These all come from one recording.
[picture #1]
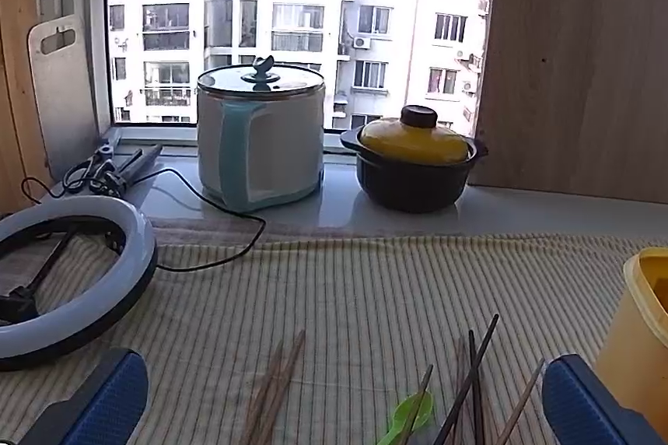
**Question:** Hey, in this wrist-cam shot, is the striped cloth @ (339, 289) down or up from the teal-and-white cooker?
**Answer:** down

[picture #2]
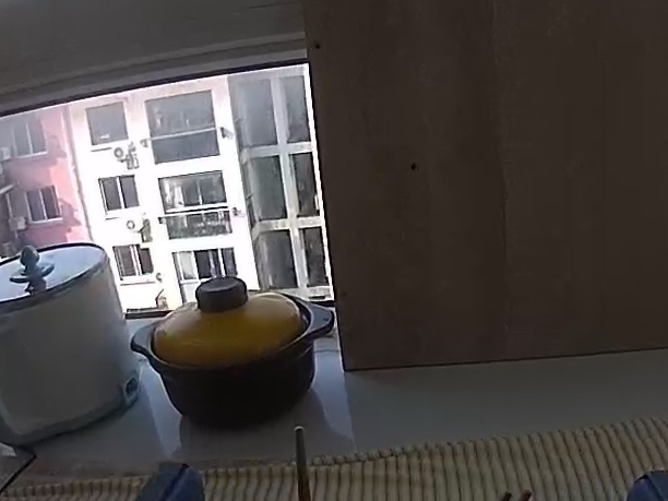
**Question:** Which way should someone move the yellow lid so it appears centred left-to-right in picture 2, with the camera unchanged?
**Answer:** right

